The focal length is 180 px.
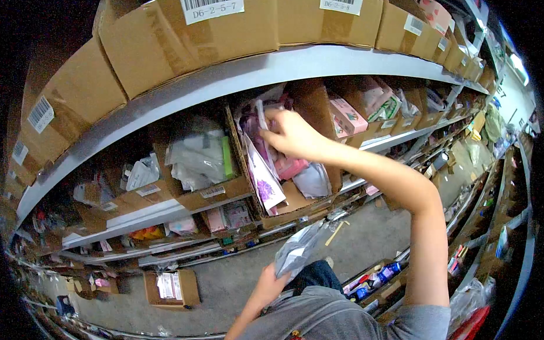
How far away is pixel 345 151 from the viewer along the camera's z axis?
23.3 centimetres

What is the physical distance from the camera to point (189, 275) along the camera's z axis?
1085 mm

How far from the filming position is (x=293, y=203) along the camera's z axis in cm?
37.3

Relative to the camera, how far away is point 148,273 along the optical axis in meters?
0.95

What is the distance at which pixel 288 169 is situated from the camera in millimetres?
369

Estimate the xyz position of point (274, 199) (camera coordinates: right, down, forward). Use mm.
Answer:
(3, 43, 260)

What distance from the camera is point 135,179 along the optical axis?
0.32 meters

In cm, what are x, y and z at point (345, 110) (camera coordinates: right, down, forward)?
(18.3, -15.1, 40.6)

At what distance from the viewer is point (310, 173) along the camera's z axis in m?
0.38

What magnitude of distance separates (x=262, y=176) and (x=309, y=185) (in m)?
0.14

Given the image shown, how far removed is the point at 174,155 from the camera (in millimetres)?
327

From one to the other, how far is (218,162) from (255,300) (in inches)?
11.47

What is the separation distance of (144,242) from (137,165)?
46.0 centimetres

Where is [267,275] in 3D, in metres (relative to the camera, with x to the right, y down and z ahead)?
(-0.009, 0.196, 0.295)

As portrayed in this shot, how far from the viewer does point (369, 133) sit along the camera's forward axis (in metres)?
0.43
